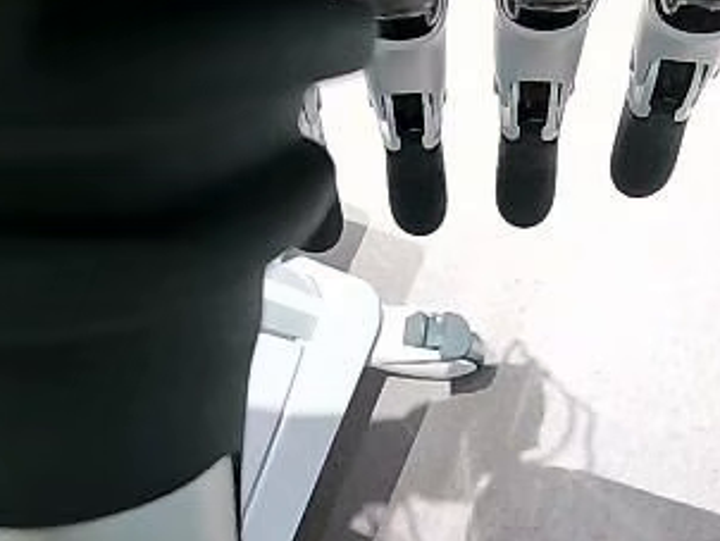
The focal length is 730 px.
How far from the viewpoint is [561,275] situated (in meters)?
0.732

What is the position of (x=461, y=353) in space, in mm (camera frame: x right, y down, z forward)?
(95, 79, 685)

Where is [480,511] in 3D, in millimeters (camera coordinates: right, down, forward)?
(120, 246, 717)

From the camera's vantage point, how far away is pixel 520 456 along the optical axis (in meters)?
0.705

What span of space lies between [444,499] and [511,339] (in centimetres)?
18.2

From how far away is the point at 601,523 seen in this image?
2.096ft

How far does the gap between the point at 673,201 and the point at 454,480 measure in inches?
14.02

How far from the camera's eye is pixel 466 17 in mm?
918

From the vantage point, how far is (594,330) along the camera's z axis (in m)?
0.694

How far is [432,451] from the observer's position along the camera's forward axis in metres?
0.764

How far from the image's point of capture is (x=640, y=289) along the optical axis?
67.6cm

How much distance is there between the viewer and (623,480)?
635 mm

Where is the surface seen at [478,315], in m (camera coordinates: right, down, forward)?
(0.125, 0.049, 0.772)

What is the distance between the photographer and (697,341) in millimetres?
628

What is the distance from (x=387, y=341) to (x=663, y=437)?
0.268 m
